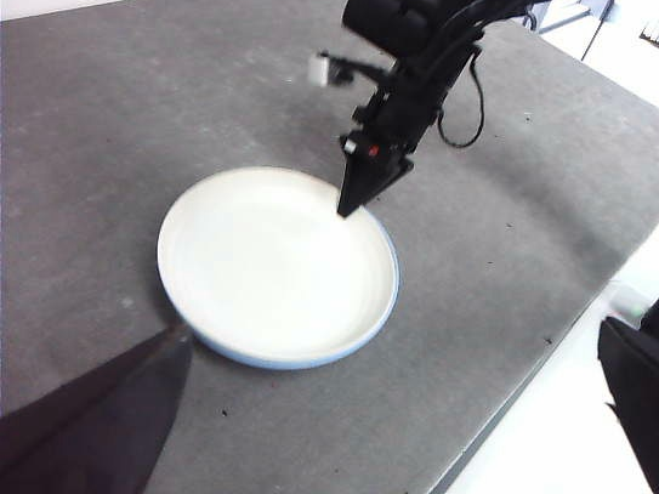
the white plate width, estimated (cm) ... 21.9
